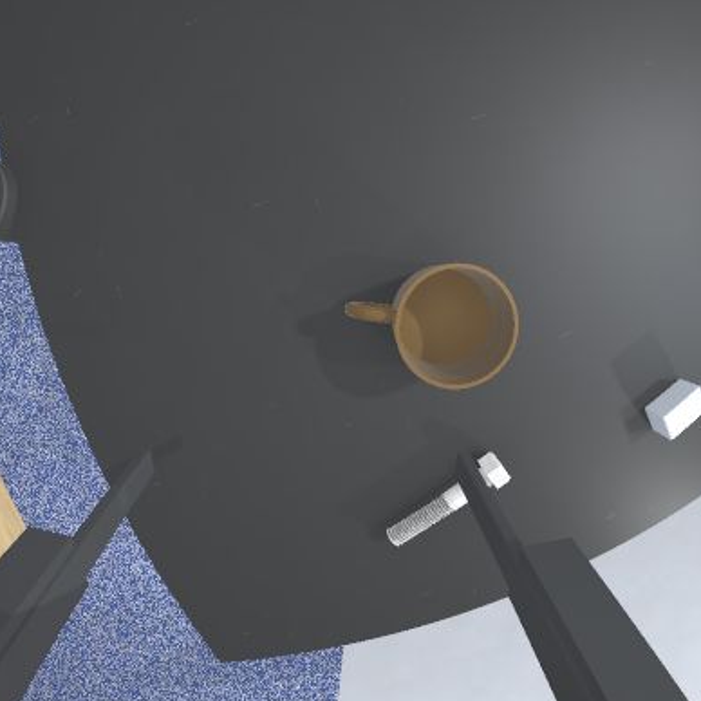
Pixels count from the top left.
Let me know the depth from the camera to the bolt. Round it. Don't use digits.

thirty-six centimetres

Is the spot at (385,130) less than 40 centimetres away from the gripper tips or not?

yes

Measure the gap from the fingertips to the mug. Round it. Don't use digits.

twenty-five centimetres

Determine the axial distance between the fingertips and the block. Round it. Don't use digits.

sixteen centimetres

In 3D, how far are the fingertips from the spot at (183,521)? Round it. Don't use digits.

thirty-four centimetres

